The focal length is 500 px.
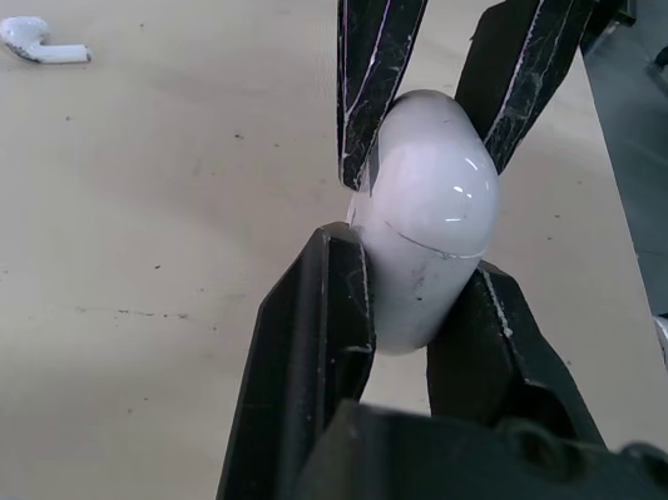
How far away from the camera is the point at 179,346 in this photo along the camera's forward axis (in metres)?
0.15

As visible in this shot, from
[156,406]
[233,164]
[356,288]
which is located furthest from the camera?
[233,164]

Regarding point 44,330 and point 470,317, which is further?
point 44,330

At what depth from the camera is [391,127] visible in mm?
81

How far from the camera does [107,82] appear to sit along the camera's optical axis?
0.672 feet

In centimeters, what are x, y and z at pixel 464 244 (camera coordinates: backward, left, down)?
(-6.9, -1.8, -0.1)

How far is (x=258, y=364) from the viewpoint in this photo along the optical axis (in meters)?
0.06

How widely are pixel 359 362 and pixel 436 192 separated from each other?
2.5 centimetres

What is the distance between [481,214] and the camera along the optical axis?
0.07 m

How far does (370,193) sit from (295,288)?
19mm

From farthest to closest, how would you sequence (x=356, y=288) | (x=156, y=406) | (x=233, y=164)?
(x=233, y=164)
(x=156, y=406)
(x=356, y=288)

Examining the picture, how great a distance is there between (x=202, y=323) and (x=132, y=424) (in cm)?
3.4

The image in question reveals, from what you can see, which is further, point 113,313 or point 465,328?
point 113,313

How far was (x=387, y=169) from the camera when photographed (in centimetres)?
7.3

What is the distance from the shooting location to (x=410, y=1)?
8.1 centimetres

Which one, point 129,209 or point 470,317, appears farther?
point 129,209

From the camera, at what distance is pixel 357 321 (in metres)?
0.06

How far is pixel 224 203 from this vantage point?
7.21 inches

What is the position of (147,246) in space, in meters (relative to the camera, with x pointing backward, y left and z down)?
(-0.170, 0.063, -0.001)

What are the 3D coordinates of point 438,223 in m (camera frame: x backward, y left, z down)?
(-0.068, -0.014, -0.004)

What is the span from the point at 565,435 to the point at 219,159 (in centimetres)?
16.5

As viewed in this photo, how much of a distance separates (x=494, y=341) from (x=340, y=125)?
0.156ft

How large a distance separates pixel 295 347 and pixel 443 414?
0.03 metres
